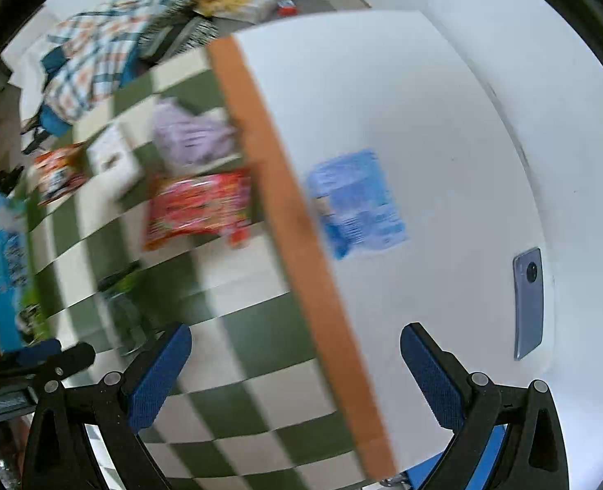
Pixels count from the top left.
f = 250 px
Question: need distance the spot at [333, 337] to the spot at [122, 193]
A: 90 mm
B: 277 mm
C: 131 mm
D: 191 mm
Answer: B

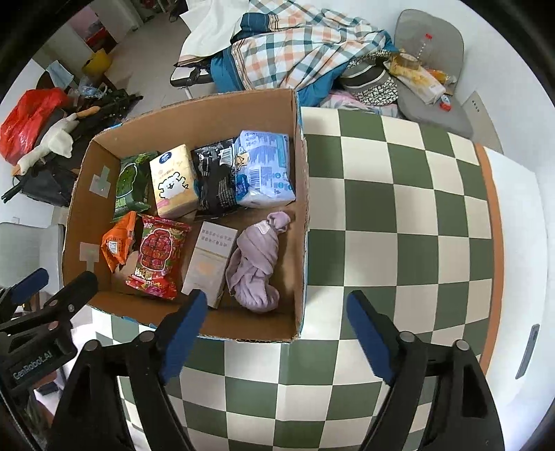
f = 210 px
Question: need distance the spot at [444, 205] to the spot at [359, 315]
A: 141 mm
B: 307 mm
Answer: B

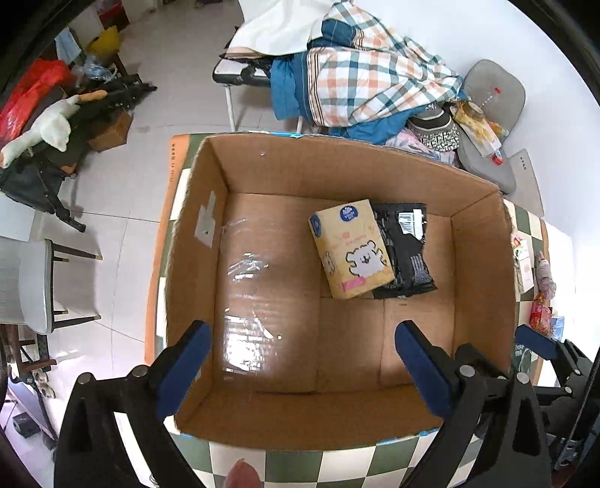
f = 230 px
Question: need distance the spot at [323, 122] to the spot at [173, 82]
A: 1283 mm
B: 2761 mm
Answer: A

